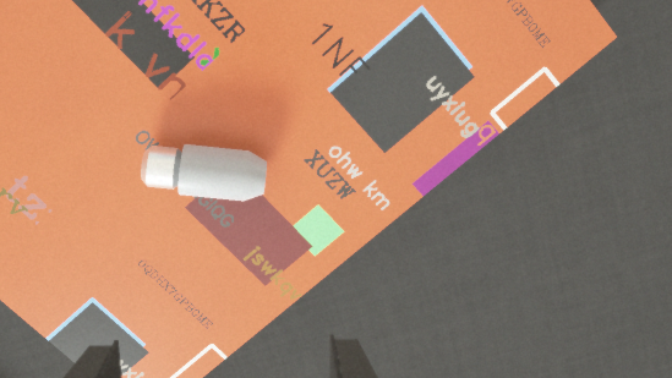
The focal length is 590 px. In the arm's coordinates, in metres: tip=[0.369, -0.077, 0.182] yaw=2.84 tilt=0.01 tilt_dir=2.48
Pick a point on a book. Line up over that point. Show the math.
Book: at (229, 42)
Spot straight below the gripper: (243, 187)
Offset right in the picture ≈ -0.004 m
Offset up in the picture ≈ 0.050 m
Picture right, in the arm's axes = (cos(yaw), sin(yaw)) = (cos(2.84), sin(2.84)) = (-0.955, 0.297)
Picture up, in the arm's axes = (-sin(yaw), cos(yaw)) = (-0.297, -0.955)
Move = offset right × picture right + offset up × picture up = -0.004 × (-0.955, 0.297) + 0.050 × (-0.297, -0.955) = (-0.011, -0.049) m
New position = tip + move = (0.369, -0.077) + (-0.011, -0.049) = (0.358, -0.126) m
Distance to move = √((-0.011)² + (-0.049)²) = 0.050 m
Lined up before moving (within 0.02 m)? 0.050 ≥ 0.02, so no
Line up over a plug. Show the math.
Plug: at (205, 171)
Spot straight below the gripper: (243, 187)
Offset right in the picture ≈ -0.013 m
Offset up in the picture ≈ 0.006 m
Picture right, in the arm's axes = (cos(yaw), sin(yaw)) = (cos(2.84), sin(2.84)) = (-0.955, 0.297)
Picture up, in the arm's axes = (-sin(yaw), cos(yaw)) = (-0.297, -0.955)
Move = offset right × picture right + offset up × picture up = -0.013 × (-0.955, 0.297) + 0.006 × (-0.297, -0.955) = (0.011, -0.010) m
New position = tip + move = (0.369, -0.077) + (0.011, -0.010) = (0.380, -0.087) m
Distance to move = √(0.011² + (-0.010)²) = 0.015 m
Lined up before moving (within 0.02 m)? 0.015 < 0.02, so yes
